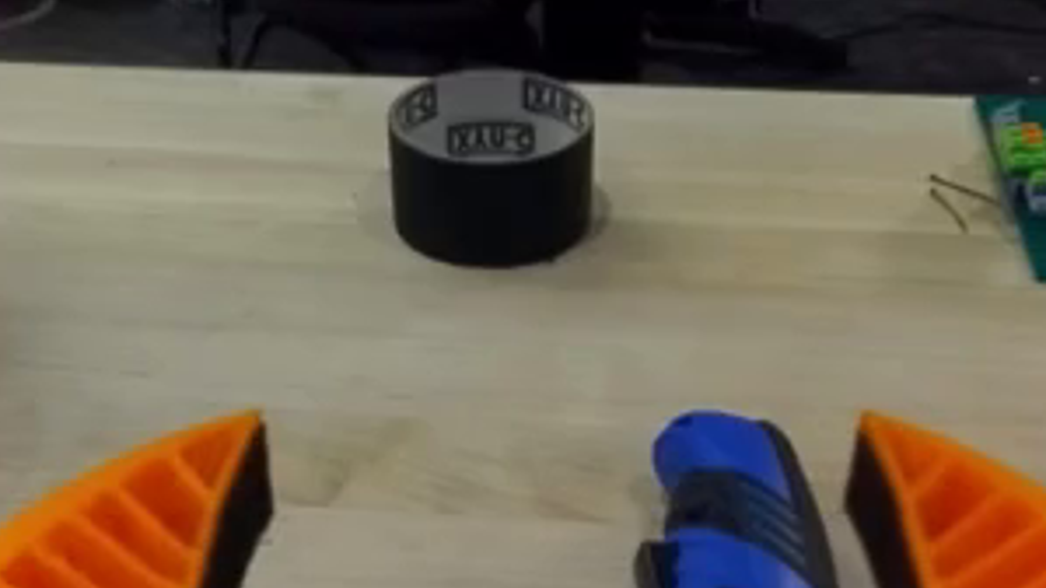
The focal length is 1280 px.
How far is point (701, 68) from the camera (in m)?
2.752
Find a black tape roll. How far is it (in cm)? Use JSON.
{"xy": [491, 127], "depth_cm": 53.7}
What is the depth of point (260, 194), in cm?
56.5
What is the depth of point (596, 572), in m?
0.391
